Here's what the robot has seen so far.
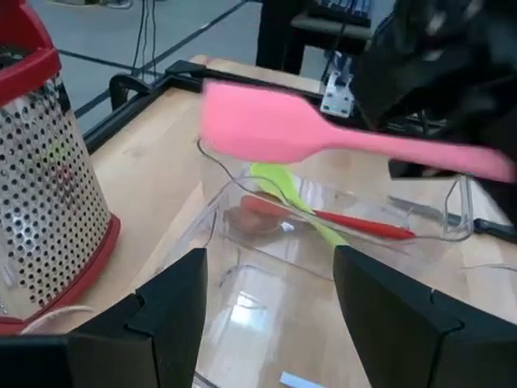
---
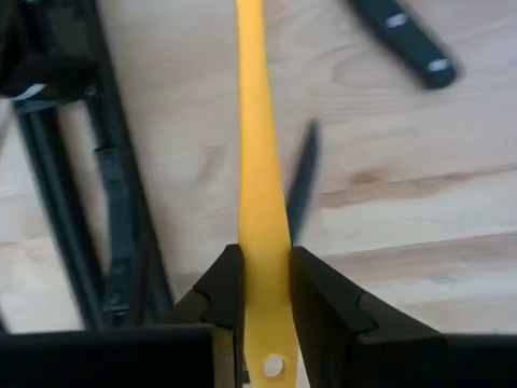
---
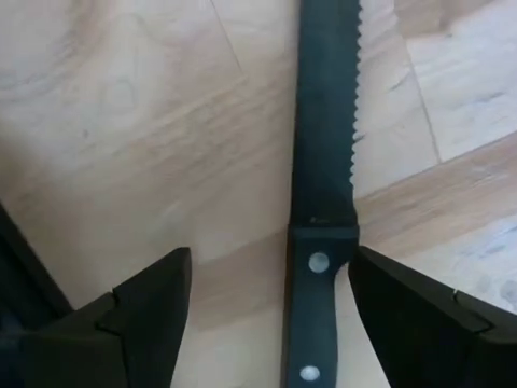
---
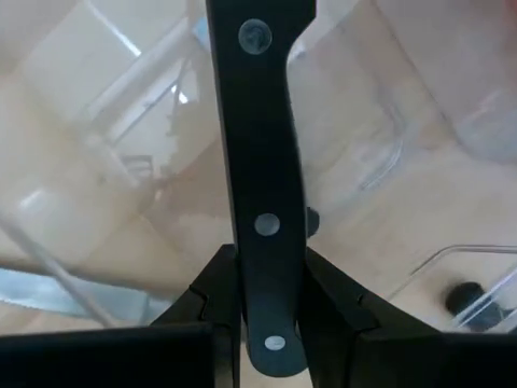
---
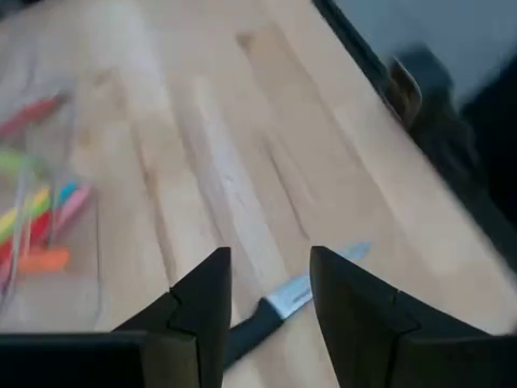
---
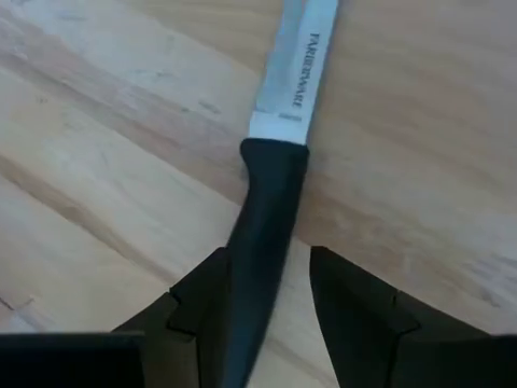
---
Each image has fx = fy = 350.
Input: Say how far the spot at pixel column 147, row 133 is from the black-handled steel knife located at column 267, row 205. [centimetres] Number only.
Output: 5.6
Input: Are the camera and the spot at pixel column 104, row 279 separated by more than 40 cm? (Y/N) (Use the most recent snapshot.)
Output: N
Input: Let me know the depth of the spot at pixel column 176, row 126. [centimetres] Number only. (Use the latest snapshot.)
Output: 13.2
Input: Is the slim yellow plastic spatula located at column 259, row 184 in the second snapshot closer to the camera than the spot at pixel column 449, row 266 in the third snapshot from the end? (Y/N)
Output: Y
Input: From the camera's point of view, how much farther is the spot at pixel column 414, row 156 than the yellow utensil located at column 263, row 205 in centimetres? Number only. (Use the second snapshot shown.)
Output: 13.2
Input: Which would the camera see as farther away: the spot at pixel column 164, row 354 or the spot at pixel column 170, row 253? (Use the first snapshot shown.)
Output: spot at pixel column 170, row 253
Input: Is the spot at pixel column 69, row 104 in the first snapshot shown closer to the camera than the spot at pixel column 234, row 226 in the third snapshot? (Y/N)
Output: N
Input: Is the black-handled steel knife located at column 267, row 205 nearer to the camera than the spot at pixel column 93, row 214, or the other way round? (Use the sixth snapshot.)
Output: black-handled steel knife located at column 267, row 205
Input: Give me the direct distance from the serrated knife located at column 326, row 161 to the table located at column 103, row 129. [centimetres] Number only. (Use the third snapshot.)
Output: 5.9
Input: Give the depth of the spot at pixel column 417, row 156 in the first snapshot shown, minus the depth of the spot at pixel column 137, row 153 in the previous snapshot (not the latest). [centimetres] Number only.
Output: -16.1
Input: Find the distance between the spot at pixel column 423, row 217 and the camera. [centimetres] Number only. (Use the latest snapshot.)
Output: 11.9
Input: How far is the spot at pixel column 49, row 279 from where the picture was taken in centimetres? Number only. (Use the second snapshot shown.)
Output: 28.4
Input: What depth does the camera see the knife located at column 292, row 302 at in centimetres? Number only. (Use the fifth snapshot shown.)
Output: 25.4
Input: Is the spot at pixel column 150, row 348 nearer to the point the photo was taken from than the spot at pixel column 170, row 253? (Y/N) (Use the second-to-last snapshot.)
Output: Y
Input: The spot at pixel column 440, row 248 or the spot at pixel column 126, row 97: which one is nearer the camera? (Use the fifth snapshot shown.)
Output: spot at pixel column 440, row 248
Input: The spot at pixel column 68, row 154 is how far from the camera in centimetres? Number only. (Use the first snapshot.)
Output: 26.4
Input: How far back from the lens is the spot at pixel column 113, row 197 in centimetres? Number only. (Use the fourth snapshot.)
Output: 17.6
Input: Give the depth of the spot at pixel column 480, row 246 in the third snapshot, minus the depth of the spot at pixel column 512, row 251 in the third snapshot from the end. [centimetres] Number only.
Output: -11.5
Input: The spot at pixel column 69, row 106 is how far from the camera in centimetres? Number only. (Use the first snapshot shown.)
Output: 25.2
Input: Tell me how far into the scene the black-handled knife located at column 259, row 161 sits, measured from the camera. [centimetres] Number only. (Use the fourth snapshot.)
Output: 7.8
